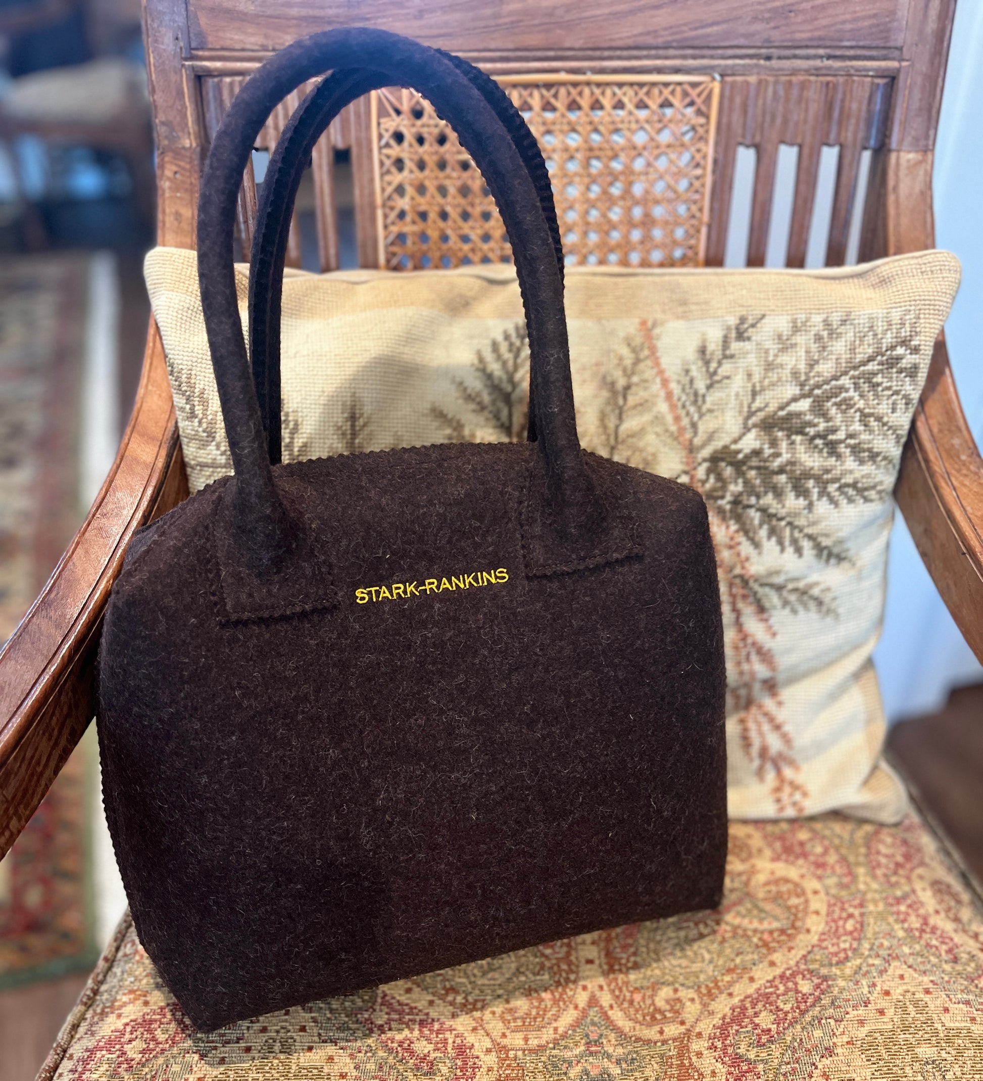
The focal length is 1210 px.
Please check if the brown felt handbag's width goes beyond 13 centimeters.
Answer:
yes
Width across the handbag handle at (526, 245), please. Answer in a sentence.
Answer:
The physical width of the handbag handle at (526, 245) comes out to 16.5 centimeters.
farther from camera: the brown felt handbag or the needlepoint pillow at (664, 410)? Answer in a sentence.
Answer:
Between the brown felt handbag and the needlepoint pillow at (664, 410), the greater distance from the camera belongs to the needlepoint pillow.
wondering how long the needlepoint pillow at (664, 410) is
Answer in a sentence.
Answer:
The overall length of the needlepoint pillow at (664, 410) works out to 47.5 centimeters.
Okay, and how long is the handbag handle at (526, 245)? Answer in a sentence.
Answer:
Physically, the handbag handle at (526, 245) is about 26.4 centimeters in length.
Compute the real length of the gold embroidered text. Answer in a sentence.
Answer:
Taking its longest dimension, the gold embroidered text measures about 7.5 centimeters.
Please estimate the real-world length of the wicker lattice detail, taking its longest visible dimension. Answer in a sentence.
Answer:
The length of the wicker lattice detail is about 21.2 centimeters.
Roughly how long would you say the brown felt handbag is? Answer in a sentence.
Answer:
A ruler laid along the brown felt handbag would read about 46.6 centimeters.
